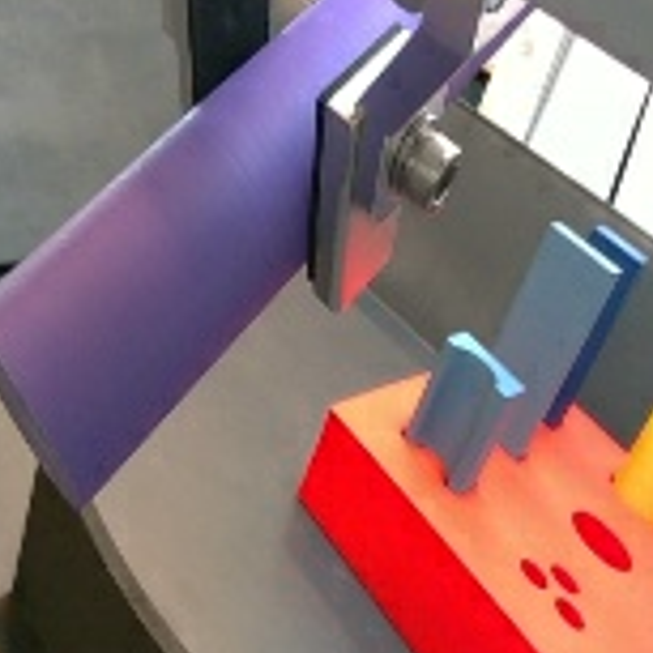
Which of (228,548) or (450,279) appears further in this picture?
(450,279)

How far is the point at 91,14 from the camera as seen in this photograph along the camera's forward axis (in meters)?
0.478

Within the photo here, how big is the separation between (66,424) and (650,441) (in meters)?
0.406

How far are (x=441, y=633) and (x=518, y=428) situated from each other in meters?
0.117

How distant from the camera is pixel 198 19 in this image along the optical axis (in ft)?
0.411

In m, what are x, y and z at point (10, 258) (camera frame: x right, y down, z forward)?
(-0.195, -0.032, 0.392)

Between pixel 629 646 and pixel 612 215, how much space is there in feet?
0.966

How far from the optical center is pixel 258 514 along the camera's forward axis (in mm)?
355

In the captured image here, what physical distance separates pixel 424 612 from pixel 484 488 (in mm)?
66

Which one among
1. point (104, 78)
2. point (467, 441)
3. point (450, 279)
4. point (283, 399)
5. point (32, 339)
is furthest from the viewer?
point (450, 279)

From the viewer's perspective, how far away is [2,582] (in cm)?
25.7

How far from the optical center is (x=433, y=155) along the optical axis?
11.2 cm

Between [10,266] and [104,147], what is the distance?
104 millimetres

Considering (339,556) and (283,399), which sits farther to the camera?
(283,399)

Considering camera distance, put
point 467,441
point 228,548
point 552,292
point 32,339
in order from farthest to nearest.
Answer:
point 552,292
point 467,441
point 228,548
point 32,339

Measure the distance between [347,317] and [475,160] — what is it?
152 mm

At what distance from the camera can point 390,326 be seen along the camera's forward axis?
0.592 meters

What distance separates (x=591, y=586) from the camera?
0.354m

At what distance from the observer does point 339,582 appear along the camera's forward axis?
1.144 ft

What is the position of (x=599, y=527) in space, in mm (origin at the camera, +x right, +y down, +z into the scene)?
(159, 88, 408)

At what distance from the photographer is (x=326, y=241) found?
12.4 centimetres

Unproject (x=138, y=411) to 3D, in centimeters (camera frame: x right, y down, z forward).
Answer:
(-3.1, 1.1, 10.7)

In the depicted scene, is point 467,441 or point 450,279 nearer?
point 467,441
